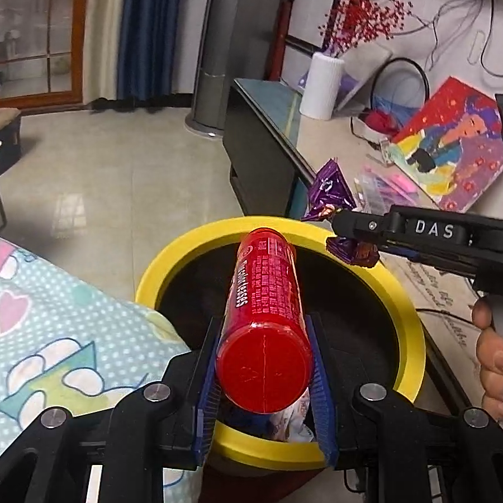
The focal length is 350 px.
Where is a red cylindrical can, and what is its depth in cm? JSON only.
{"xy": [265, 359], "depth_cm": 9.1}
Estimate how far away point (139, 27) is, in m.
1.487
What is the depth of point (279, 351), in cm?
9.1
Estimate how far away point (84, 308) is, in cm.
19.9
